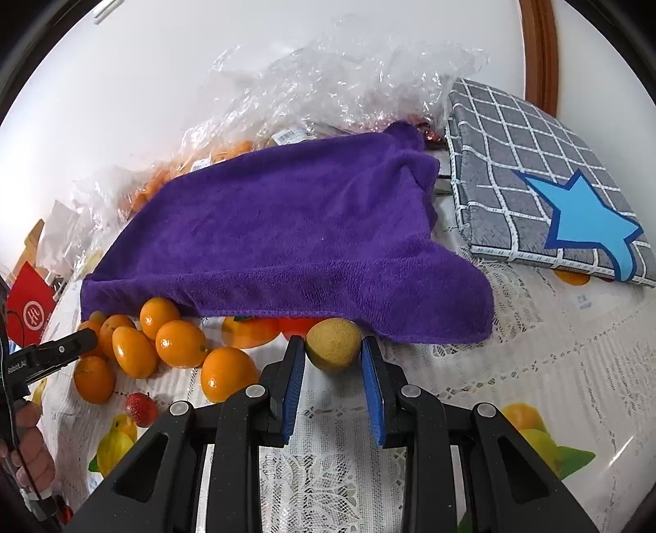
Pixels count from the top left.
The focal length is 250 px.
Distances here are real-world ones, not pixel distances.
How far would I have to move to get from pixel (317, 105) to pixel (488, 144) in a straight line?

23.2 centimeters

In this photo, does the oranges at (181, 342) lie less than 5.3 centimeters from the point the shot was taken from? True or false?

false

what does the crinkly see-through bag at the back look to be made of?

clear thin plastic

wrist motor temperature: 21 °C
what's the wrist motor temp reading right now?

The wrist motor temperature reads 21 °C.

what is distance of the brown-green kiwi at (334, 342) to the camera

11.2 centimeters

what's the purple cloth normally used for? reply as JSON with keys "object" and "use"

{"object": "purple cloth", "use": "wiping and drying"}

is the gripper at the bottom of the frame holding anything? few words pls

nothing, jaws are empty

